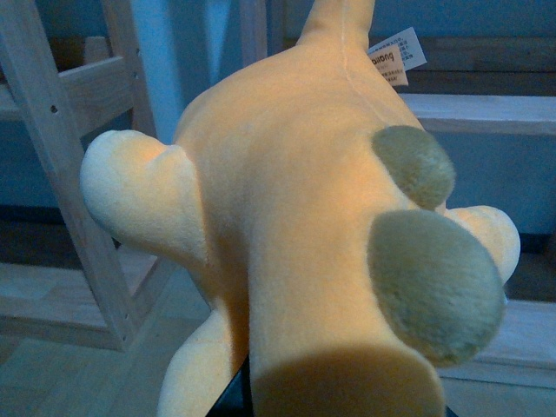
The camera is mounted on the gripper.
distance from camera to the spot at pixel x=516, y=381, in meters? 0.612 m, roughly.
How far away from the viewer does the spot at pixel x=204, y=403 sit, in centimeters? It's roughly 10.4 cm from the lens.
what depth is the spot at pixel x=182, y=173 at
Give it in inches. Estimated at 4.4 in.
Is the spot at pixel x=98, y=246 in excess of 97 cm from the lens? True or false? false
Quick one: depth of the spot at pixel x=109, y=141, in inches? Around 4.8 in.
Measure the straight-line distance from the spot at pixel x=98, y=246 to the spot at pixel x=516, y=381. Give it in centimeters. Roughly 77.6 cm.
